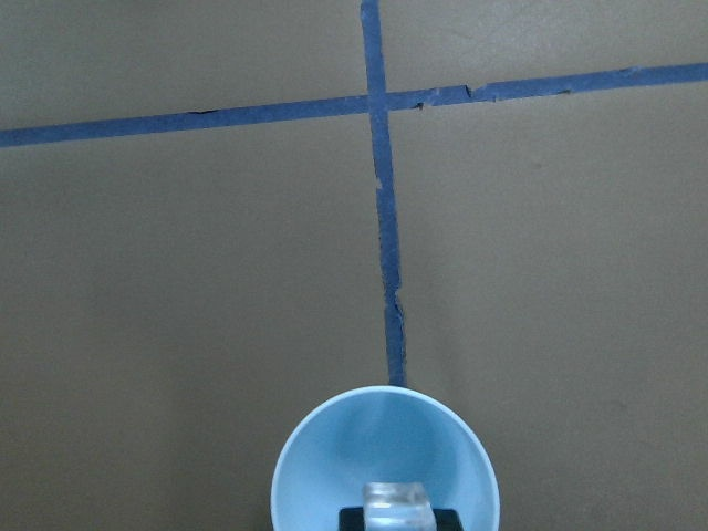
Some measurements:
* **the spot at column 655, row 45 depth:** 267mm
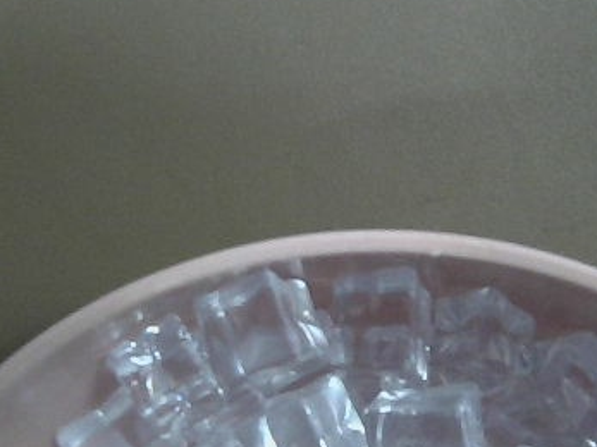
* **the spot at column 344, row 396 depth:** 184mm
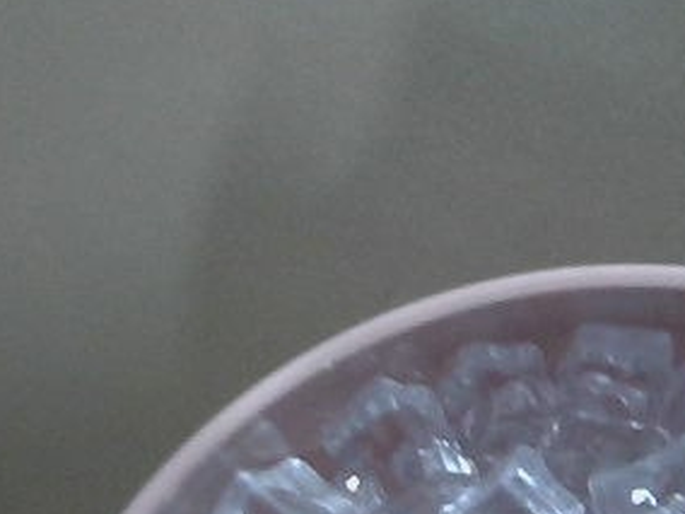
* **the spot at column 179, row 215 depth:** 276mm
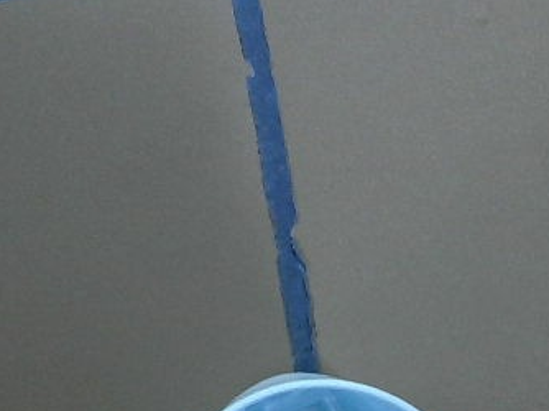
* **the spot at column 347, row 23 depth:** 265mm
